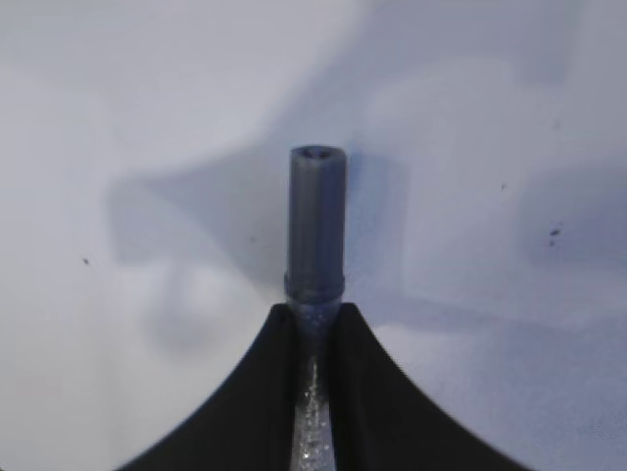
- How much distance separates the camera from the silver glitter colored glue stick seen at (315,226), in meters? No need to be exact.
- Estimated at 0.10 m.
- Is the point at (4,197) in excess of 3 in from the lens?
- Yes.
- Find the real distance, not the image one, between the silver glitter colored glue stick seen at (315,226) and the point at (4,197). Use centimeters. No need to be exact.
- Approximately 8 cm.
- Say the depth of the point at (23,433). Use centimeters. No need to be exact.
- The depth is 15 cm.
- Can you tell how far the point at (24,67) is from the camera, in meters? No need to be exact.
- I'd say 0.11 m.
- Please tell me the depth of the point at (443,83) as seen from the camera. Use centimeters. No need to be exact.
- I'd estimate 11 cm.
